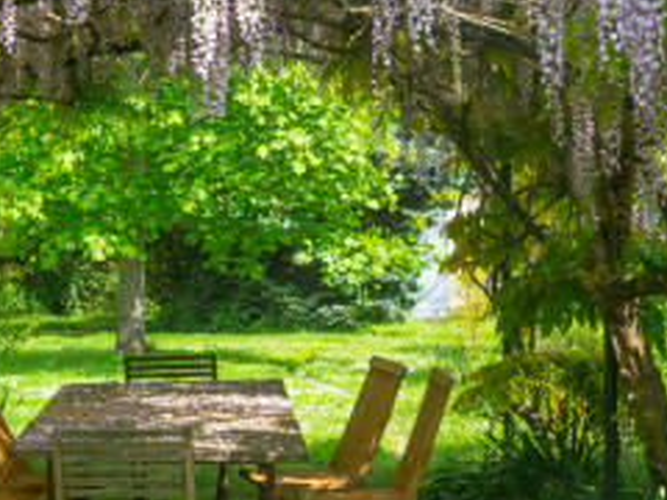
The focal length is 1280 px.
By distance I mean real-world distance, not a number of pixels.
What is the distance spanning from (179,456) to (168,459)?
0.14 ft

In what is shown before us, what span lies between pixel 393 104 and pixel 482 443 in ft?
7.28

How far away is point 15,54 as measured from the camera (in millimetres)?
6096

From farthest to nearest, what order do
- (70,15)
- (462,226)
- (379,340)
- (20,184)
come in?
(379,340) > (20,184) > (462,226) > (70,15)

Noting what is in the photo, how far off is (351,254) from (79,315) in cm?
557

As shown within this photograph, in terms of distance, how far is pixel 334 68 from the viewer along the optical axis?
641 cm

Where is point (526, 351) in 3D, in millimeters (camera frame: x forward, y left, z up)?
(7483, -1101, -577)

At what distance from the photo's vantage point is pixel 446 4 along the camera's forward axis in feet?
17.1

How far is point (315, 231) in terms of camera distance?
577 inches

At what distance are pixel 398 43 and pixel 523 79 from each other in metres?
0.64

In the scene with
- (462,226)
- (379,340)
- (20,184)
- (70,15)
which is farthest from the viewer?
(379,340)

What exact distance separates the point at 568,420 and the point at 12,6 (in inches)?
145

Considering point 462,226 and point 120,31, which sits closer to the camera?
point 120,31

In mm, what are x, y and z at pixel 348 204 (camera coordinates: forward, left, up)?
(14673, -167, 530)

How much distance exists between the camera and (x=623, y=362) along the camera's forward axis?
6.04 meters

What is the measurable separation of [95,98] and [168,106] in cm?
490

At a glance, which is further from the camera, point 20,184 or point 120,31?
point 20,184

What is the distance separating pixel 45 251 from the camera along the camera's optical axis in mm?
13672

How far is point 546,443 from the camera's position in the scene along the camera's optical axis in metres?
6.88

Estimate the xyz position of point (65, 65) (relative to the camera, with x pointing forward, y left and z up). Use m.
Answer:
(6.41, 1.37, 0.94)

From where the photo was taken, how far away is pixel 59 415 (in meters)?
5.74

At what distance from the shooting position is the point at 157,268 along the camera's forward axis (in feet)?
64.1

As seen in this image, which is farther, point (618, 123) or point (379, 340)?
point (379, 340)
